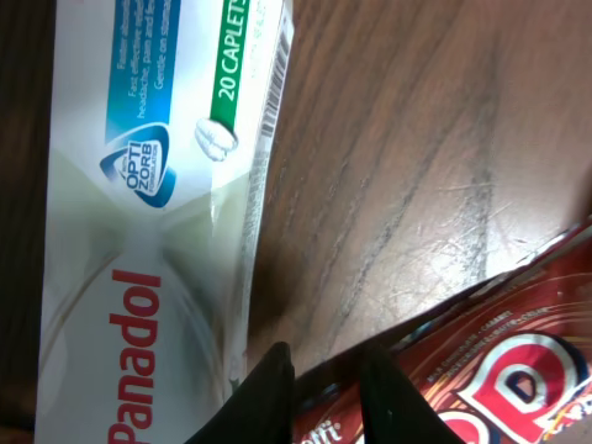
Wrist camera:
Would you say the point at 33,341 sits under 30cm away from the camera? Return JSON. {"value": true}
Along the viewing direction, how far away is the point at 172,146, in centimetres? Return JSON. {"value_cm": 8.7}
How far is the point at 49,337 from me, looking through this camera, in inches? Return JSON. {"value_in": 3.8}
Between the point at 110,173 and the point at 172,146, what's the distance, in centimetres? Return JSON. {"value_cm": 1.5}
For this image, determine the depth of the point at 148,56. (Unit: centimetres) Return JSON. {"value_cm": 8.5}
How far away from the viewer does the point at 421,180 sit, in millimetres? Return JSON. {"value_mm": 119}
